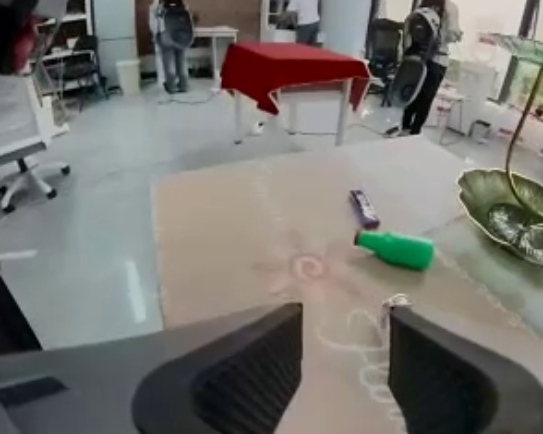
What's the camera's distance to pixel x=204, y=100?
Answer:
The camera is separated from pixel x=204, y=100 by 3.185 m.
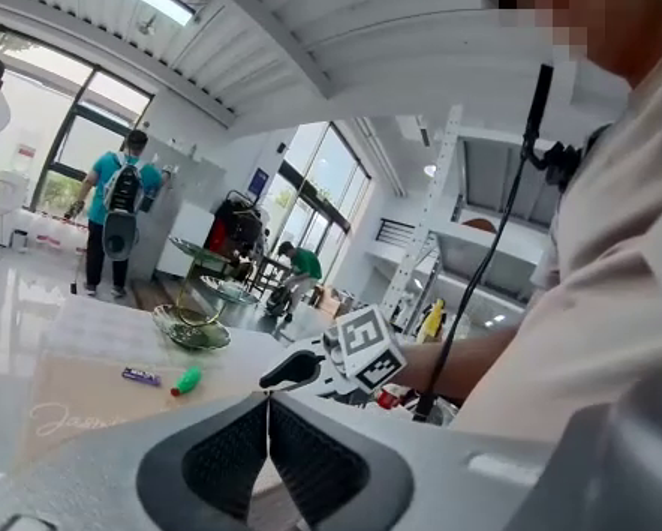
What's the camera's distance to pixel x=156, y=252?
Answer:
The camera is separated from pixel x=156, y=252 by 2.400 m.
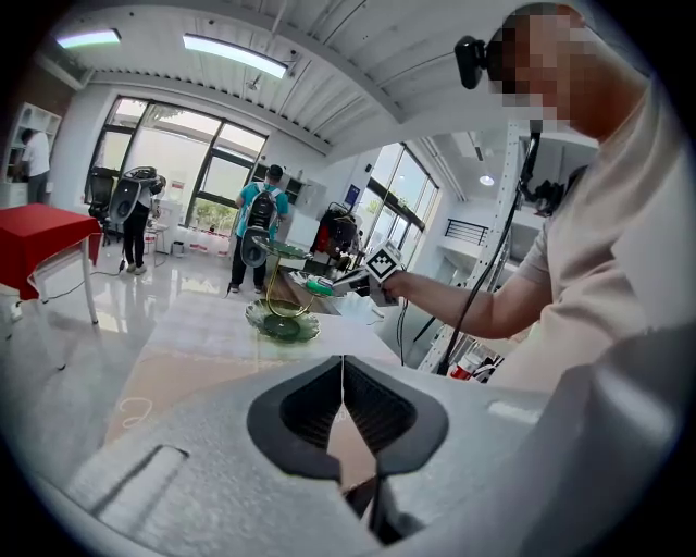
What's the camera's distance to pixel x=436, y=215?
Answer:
The camera is separated from pixel x=436, y=215 by 5.434 m.
